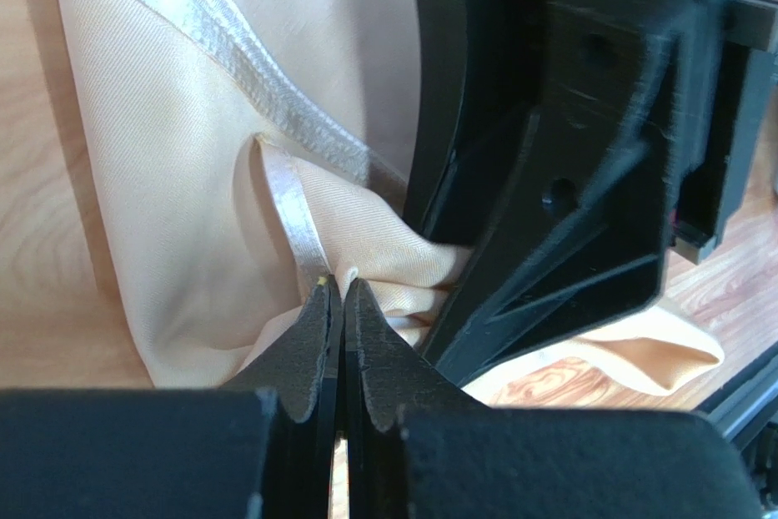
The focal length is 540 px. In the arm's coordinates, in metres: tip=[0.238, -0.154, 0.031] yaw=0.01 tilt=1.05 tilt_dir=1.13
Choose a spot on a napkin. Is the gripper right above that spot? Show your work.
Napkin: at (168, 206)
Going straight down, the gripper lands at: (295, 285)
Offset right in the image: about -0.041 m
Offset up in the image: about 0.023 m
Image right, in the arm's axes = (cos(yaw), sin(yaw)) = (cos(0.01), sin(0.01)) = (1.000, 0.010)
Image up, in the arm's axes = (-sin(yaw), cos(yaw)) = (-0.010, 1.000)
Move = offset right * image right + offset up * image up = -0.041 * (1.000, 0.010) + 0.023 * (-0.010, 1.000) = (-0.041, 0.023) m
New position = tip + move = (0.238, -0.154) + (-0.041, 0.023) = (0.197, -0.131) m
Distance to move = sqrt((-0.041)^2 + 0.023^2) = 0.047 m
Lined up (within 0.02 m)? 0.047 >= 0.02, so no
